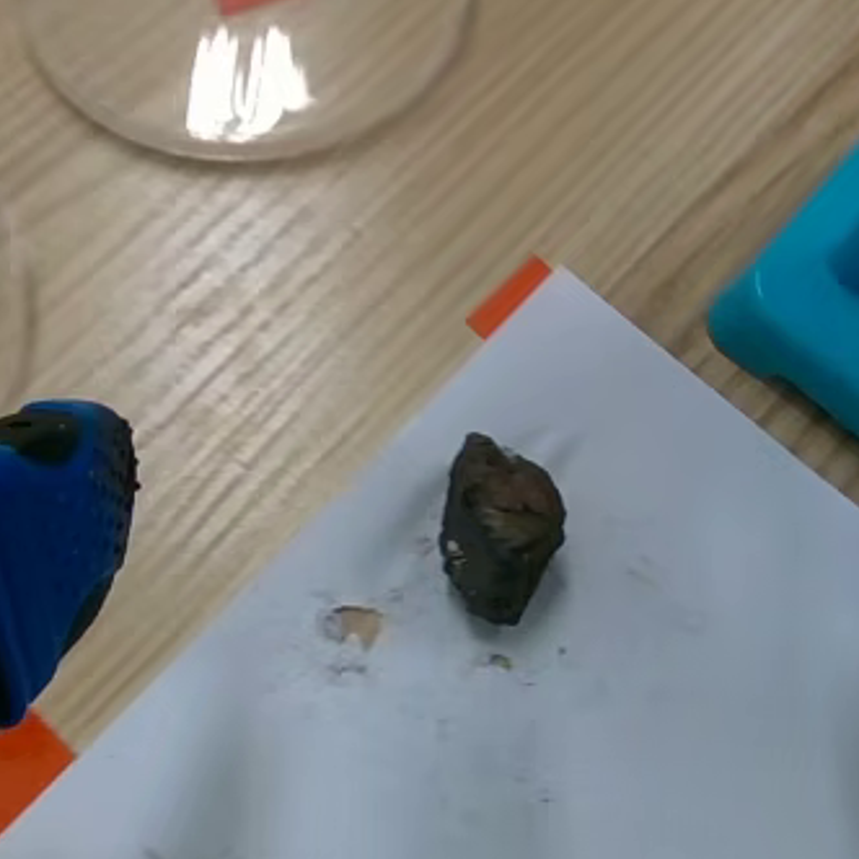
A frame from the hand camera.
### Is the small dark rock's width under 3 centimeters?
yes

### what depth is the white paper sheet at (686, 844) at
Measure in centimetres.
15.4

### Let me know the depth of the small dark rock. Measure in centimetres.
14.9

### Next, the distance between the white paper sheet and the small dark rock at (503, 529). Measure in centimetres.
5.7

